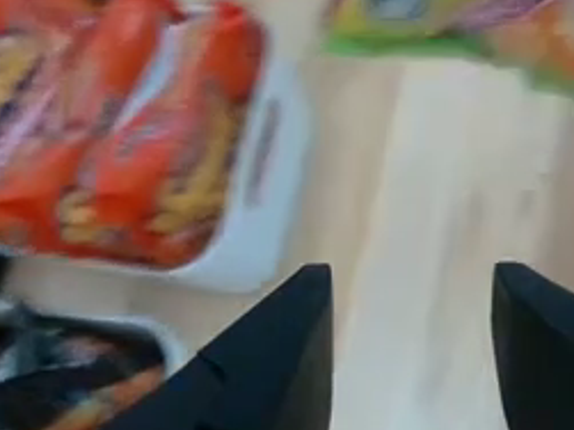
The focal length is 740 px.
The range from the camera to pixel (x=435, y=14) is 225mm.
From the lens, pixel (x=156, y=177) is about 305mm away.
Of pixel (x=138, y=184) and pixel (x=287, y=90), the more distant from the viewpoint is pixel (x=287, y=90).
The distance between the lens and pixel (x=35, y=389) is 298mm.
In camera coordinates, pixel (x=545, y=152) has a depth of 374mm.
The depth of pixel (x=565, y=229) is 358mm.
